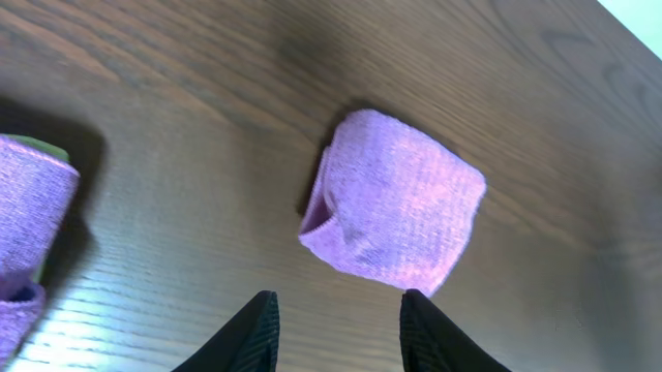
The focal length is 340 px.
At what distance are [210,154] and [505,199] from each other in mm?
313

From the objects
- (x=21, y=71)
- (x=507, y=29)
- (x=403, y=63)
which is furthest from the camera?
(x=507, y=29)

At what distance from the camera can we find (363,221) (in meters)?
0.255

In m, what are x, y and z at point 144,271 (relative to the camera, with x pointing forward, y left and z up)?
(0.224, 0.127, -0.057)

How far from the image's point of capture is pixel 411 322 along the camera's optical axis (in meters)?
0.072

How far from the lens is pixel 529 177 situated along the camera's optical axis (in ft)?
1.290

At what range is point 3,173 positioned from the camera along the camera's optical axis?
0.156 m

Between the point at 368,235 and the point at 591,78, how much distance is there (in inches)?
16.69

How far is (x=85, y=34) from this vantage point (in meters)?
0.212

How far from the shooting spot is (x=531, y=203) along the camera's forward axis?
394 mm

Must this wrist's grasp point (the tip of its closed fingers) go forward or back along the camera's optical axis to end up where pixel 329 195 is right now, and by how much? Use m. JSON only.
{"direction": "forward", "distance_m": 0.147}

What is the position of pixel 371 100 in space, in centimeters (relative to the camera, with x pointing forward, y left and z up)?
(30.3, -3.4, 7.8)

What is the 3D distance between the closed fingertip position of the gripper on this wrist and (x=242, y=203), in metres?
0.173

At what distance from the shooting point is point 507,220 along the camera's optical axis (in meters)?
0.376

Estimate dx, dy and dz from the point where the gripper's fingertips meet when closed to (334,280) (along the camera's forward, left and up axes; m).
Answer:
(0.188, -0.001, -0.045)

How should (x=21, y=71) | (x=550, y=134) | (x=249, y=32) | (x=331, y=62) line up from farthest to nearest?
(x=550, y=134) → (x=331, y=62) → (x=249, y=32) → (x=21, y=71)

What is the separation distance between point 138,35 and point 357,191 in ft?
0.610

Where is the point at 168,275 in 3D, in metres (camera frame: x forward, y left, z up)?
(0.230, 0.114, -0.061)

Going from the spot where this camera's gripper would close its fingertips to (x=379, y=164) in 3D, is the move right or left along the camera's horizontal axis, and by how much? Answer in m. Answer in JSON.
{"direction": "right", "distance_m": 0.035}

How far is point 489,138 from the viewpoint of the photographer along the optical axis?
36.7 cm

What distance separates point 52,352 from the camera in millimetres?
202

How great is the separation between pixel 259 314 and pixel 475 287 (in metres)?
0.329

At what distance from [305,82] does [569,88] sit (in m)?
0.367

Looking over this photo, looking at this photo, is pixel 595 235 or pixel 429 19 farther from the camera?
pixel 595 235

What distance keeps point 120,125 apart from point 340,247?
0.550ft

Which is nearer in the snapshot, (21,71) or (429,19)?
(21,71)

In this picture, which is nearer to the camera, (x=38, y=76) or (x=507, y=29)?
(x=38, y=76)
